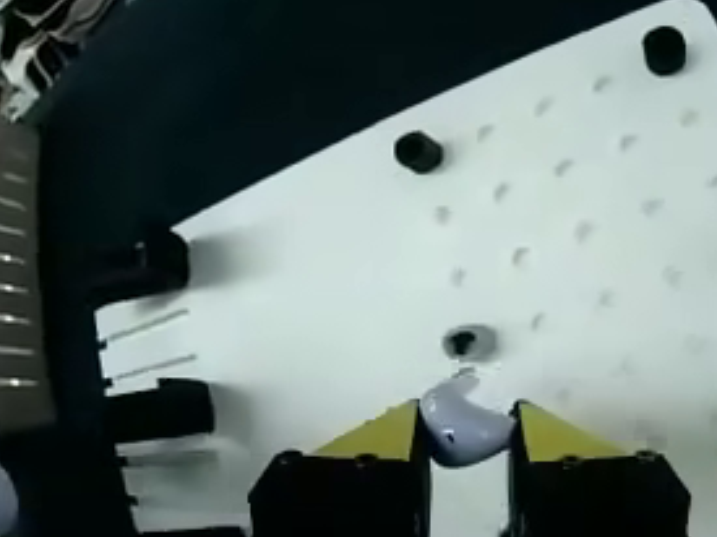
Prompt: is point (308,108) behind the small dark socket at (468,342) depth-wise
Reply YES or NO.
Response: YES

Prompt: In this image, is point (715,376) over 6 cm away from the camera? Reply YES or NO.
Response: YES

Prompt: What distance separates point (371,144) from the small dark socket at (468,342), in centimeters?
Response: 7.5

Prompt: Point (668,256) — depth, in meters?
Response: 0.129

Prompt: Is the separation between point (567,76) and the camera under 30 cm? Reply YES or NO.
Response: YES

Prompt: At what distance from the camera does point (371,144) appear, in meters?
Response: 0.183

